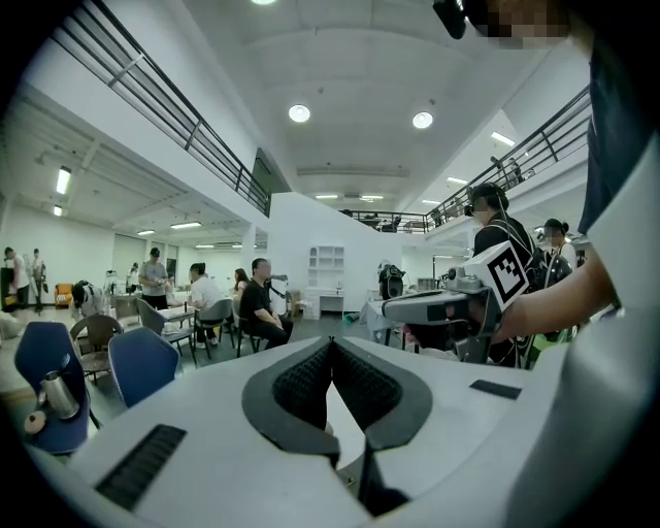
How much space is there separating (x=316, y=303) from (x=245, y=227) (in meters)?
2.987

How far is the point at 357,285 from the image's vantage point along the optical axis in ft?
15.752

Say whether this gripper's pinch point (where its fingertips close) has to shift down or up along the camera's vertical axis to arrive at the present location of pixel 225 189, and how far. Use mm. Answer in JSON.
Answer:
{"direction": "up", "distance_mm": 1597}

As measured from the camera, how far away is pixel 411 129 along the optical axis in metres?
4.391

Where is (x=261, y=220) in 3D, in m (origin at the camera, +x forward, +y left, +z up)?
(4.594, 2.171, 1.285)

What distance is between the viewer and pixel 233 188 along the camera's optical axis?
134.65 inches

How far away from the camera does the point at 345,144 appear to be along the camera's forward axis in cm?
564.2

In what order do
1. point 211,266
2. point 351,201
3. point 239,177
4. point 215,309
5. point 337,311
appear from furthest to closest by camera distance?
point 351,201 → point 211,266 → point 337,311 → point 239,177 → point 215,309

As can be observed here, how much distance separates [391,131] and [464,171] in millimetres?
4535

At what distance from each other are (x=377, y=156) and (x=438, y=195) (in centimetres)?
522.0

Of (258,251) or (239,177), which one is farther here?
(258,251)

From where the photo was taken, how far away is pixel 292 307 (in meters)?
4.150

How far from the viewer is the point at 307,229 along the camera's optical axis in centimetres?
500.7

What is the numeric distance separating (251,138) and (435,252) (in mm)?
9814

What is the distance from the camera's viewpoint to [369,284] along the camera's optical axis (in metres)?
4.824

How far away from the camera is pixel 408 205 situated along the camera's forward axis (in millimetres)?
9102

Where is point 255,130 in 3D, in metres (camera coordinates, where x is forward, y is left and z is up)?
(3.782, 2.367, 4.113)

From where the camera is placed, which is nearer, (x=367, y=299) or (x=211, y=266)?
(x=367, y=299)

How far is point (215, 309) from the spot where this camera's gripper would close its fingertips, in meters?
2.392

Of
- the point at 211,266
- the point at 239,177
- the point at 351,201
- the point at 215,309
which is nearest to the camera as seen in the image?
the point at 215,309

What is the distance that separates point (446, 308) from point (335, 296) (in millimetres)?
4524

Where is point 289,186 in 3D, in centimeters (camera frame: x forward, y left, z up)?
(730.8, 208.2, 378.2)

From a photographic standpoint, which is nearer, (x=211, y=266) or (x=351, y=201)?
(x=211, y=266)

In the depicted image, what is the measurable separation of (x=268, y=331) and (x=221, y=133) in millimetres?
4470

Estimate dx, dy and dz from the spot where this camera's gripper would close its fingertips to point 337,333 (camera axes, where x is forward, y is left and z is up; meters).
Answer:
(3.035, -0.144, -1.495)

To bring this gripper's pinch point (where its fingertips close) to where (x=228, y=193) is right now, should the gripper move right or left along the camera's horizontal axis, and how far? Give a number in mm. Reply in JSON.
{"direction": "left", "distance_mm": 2260}

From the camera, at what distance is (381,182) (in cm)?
813.2
